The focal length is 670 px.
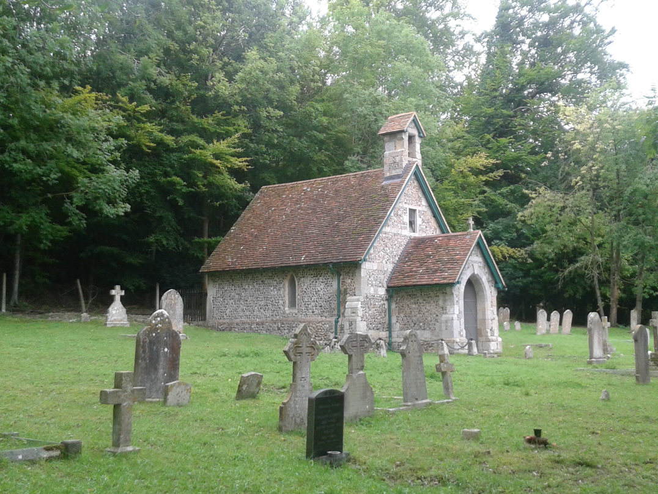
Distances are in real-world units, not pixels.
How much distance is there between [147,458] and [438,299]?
16.8 meters

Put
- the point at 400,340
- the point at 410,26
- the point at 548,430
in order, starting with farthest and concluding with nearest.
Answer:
the point at 410,26 > the point at 400,340 > the point at 548,430

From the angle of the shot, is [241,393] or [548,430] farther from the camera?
[241,393]

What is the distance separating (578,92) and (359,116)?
60.8ft

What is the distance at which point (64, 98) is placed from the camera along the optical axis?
86.7ft

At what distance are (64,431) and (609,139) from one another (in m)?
35.3

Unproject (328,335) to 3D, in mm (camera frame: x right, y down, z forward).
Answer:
(-12, 3230, 24641)

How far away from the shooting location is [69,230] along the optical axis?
30.6 meters

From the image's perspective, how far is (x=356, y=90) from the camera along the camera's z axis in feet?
118

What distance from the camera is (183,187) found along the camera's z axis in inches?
1224

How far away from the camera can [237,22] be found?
121ft

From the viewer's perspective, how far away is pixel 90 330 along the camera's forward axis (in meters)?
22.5

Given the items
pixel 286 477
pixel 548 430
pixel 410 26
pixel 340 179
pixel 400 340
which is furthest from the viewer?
pixel 410 26

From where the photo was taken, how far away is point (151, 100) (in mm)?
31266

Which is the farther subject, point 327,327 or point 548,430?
point 327,327

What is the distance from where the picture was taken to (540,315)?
34.2 metres

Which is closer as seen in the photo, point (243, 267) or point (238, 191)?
point (243, 267)

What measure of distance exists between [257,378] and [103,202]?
15254mm

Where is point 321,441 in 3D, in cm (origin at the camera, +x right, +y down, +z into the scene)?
(-9, 235, 811)

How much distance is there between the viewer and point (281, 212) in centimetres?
2890

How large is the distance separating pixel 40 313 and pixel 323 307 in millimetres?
11784

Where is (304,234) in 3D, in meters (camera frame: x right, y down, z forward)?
(-0.98, -0.51, 26.61)

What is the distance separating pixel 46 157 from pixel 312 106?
15.5 meters
